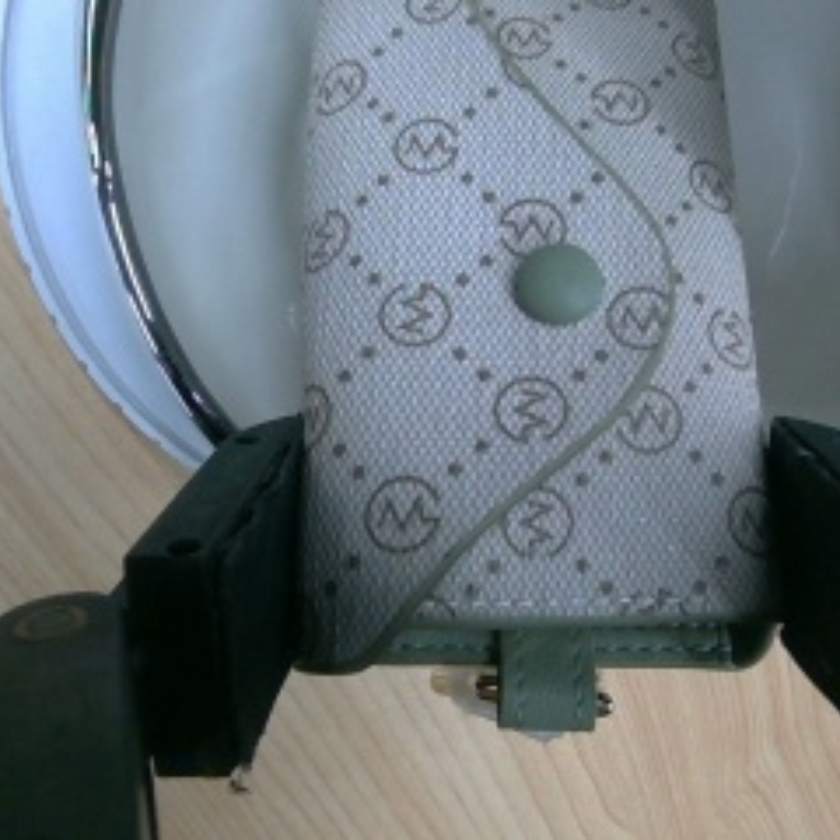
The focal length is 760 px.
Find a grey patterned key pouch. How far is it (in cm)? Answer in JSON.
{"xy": [533, 516], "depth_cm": 8.3}
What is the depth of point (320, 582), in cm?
8.4
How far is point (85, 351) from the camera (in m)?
0.145
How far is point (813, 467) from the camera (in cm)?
8.2
